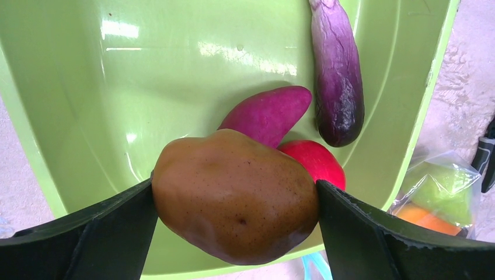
Input: Lateral shift needed to align the end effector with the green pear (metres)? Count right as positive.
Output: 0.213
Input: How far does the hand have to reach forward to get level with the green pear (metres)?
Output: 0.067
